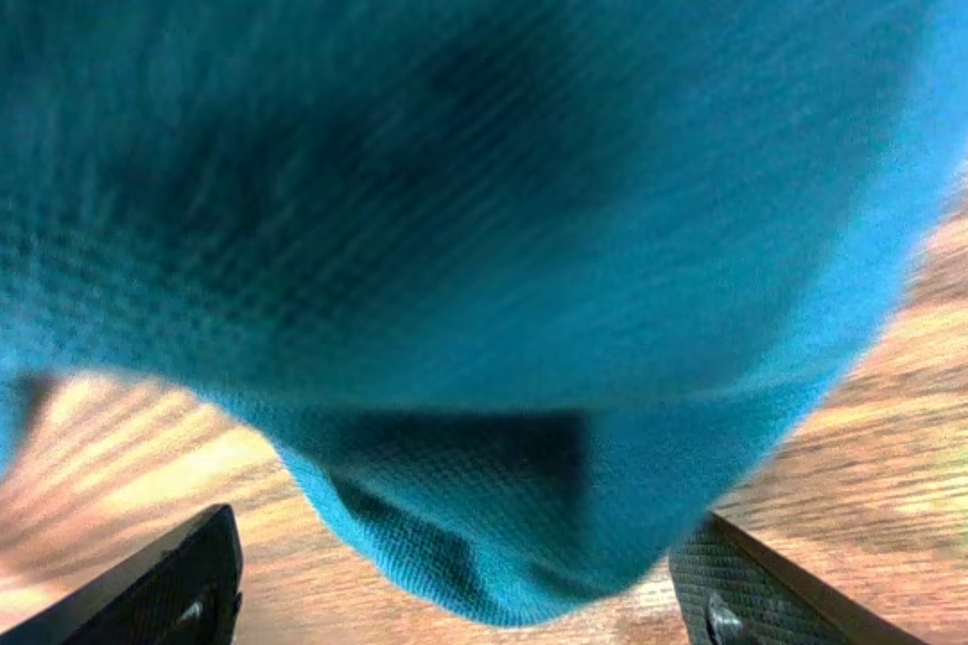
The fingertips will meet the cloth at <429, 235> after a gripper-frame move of 0.4 cm left, 5.2 cm up and 0.8 cm back.
